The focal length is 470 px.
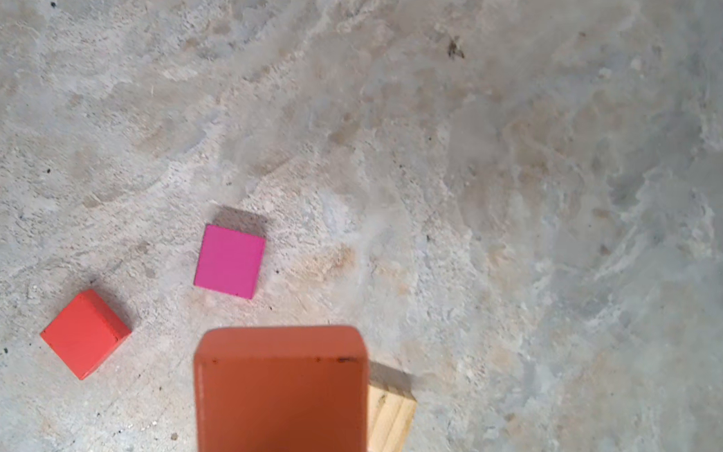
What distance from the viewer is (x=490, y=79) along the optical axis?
258 millimetres

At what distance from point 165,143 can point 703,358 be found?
299 millimetres

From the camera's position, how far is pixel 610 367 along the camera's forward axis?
10.35 inches

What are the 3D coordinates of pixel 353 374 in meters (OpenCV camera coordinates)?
(-0.002, 0.024, 0.077)

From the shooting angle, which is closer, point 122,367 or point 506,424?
point 122,367

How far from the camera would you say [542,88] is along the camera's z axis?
0.858 feet

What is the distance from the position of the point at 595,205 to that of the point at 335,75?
0.148 meters

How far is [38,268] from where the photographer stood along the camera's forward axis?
0.720ft

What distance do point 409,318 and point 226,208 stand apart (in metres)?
0.110

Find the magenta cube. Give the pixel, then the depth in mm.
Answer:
(230,261), 220 mm

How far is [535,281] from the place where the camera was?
0.258 m

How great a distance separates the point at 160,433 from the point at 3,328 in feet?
0.323

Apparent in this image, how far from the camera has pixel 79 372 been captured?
208mm

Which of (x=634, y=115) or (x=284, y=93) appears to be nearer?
(x=284, y=93)

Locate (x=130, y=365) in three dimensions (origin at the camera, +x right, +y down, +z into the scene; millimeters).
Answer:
(-123, 69, 225)

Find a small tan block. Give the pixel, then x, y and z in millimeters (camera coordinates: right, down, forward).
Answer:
(392, 421), at (13, 91, 230)

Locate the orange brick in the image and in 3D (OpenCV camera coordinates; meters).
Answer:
[279, 421], at (-0.014, 0.031, 0.076)

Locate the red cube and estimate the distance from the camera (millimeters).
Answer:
(84, 333), 208 millimeters

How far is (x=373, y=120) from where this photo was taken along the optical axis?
0.814ft

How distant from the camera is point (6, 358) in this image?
0.216 m
